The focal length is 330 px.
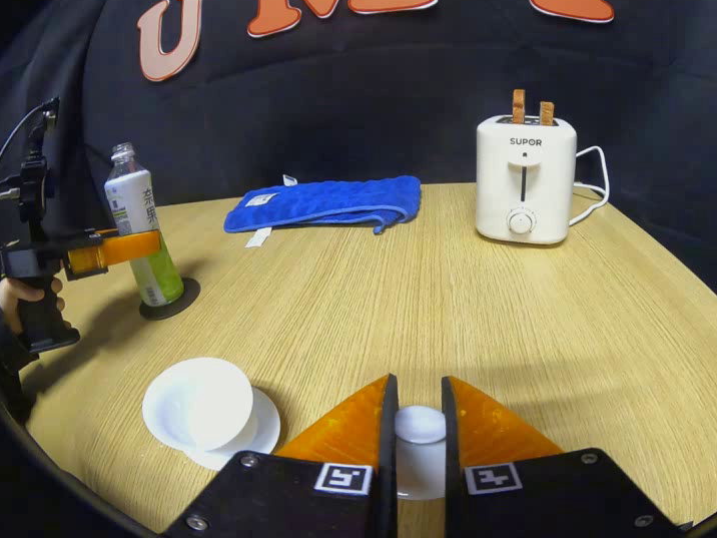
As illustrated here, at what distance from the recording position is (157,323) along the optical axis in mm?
331

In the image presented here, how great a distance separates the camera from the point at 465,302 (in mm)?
301

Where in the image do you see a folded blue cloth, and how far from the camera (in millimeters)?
(322, 205), 518 millimeters

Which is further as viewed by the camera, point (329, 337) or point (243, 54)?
point (243, 54)

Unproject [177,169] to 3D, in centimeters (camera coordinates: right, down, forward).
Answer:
(-51.4, -28.8, 74.2)

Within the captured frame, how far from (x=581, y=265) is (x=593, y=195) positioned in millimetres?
282

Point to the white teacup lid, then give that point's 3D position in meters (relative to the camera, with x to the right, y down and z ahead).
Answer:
(420, 445), at (0.021, 0.081, 0.108)

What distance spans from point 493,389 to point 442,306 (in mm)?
118

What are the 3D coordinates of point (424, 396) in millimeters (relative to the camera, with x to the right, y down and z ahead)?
(44, 106, 213)

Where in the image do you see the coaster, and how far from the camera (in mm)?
(171, 309), 352 mm

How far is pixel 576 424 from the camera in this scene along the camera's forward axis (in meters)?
0.151

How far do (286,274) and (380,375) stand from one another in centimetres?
21.6

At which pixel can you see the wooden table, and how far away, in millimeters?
(533, 334), 238 millimeters

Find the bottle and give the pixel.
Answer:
[137, 223]

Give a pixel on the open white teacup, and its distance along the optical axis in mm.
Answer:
(197, 402), 169 mm

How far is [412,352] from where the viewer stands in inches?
10.08

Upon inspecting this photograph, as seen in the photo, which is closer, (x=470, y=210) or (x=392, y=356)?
(x=392, y=356)

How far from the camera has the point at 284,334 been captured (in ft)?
0.986

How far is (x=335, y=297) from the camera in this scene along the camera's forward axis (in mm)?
348

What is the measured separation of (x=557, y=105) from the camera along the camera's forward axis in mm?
417

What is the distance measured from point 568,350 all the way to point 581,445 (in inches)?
3.86

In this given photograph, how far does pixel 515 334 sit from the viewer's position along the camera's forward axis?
24.6 centimetres

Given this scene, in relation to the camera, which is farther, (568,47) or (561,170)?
(568,47)
